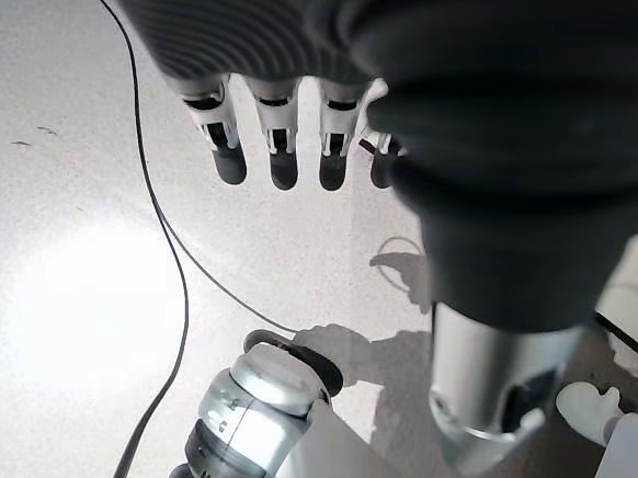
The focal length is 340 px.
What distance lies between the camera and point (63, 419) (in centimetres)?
51.1

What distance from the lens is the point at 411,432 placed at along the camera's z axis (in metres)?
0.593

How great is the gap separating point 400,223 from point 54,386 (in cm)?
68.5

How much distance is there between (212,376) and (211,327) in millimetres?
84

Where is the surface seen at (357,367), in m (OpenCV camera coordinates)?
(0.072, 0.240, 0.606)

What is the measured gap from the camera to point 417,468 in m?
0.579

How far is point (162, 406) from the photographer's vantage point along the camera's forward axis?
0.526 metres

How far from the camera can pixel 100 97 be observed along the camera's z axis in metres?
0.664

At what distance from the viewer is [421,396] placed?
612 mm

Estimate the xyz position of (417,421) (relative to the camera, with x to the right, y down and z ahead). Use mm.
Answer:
(181, 337, 599)

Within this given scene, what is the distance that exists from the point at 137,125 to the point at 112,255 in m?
0.256

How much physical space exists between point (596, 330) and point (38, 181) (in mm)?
1145

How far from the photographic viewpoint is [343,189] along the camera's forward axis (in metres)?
0.679

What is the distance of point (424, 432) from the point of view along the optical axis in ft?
1.955

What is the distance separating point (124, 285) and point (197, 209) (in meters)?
0.187

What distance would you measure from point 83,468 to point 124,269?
1.083ft

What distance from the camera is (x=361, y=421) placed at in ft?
1.922

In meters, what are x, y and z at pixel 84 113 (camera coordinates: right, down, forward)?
(-0.448, -0.237, 0.653)
